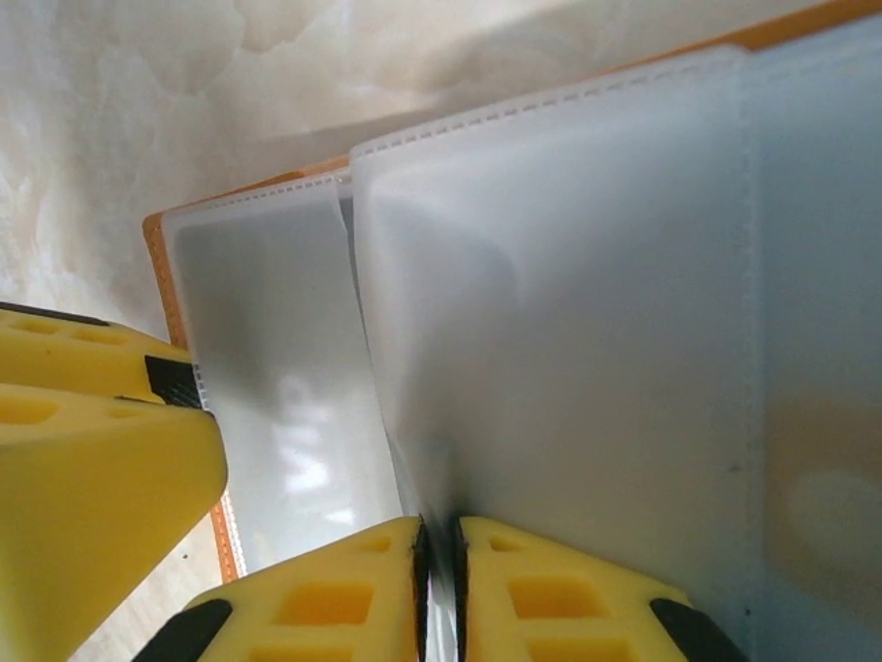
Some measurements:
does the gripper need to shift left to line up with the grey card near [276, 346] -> yes
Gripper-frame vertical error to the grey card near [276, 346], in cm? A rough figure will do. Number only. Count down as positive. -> -3
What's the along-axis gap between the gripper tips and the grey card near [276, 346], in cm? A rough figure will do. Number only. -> 2
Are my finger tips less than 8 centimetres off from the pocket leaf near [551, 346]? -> yes
